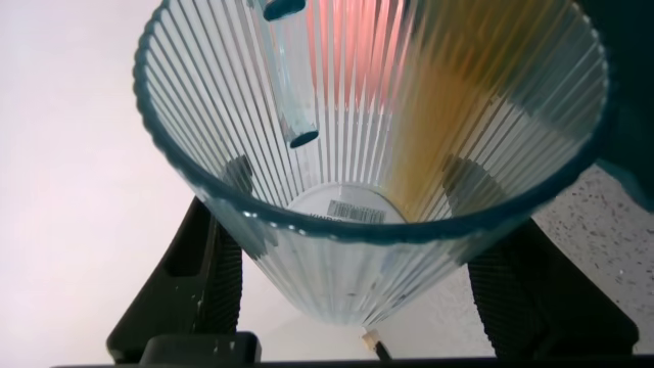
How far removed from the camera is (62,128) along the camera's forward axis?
0.38 metres

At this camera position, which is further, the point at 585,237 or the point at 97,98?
the point at 97,98

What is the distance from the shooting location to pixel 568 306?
70 mm

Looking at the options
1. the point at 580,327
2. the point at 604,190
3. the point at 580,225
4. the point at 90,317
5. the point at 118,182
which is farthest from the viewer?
the point at 90,317

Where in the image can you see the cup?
(347, 92)

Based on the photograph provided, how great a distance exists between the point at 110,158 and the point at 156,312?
42.7 cm

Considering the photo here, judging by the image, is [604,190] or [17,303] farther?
[17,303]

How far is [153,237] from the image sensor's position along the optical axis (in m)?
0.53

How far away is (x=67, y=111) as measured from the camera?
1.200 ft

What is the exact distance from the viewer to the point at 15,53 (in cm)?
31.4

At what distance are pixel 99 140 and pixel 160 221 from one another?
0.524ft

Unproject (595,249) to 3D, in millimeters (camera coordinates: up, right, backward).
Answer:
(-46, 187, -222)

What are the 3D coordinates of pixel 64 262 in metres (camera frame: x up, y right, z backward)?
(-0.121, -0.390, -0.498)

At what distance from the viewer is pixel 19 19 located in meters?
0.30

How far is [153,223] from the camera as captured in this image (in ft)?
1.68

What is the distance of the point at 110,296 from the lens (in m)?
0.58

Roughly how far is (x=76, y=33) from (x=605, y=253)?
0.48m
